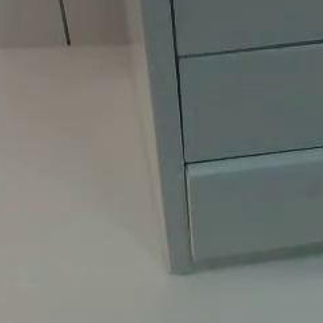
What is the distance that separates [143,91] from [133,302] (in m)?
0.139

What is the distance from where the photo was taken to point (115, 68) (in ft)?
2.516

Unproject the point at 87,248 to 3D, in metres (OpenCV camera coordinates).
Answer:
(-0.053, 0.062, 0.585)

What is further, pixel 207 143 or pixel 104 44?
pixel 104 44

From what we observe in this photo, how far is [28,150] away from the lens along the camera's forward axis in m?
0.680

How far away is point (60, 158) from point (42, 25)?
0.586 feet

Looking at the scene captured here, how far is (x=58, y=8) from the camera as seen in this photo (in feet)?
2.568

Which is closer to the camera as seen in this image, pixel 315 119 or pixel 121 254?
pixel 315 119

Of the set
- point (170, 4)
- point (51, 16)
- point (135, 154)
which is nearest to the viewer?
point (170, 4)

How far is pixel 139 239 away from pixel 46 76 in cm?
23.8

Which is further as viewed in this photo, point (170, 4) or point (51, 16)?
point (51, 16)

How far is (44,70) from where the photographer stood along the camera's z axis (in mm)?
773

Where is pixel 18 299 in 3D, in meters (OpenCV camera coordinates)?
(-0.096, 0.093, 0.552)

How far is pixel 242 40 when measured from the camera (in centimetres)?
44.9

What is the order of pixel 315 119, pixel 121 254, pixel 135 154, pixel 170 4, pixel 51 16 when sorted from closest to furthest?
pixel 170 4, pixel 315 119, pixel 121 254, pixel 135 154, pixel 51 16

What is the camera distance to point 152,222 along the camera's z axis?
0.602m

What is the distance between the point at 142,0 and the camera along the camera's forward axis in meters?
0.426

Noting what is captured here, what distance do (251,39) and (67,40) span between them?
1.257 ft

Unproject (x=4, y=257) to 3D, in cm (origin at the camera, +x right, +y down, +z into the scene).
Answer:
(-11.0, 6.8, 58.5)

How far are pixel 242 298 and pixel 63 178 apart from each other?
0.188 m

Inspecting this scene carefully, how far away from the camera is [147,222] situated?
0.602 metres

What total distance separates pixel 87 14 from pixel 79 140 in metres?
0.158

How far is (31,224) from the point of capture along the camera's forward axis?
60.9 centimetres
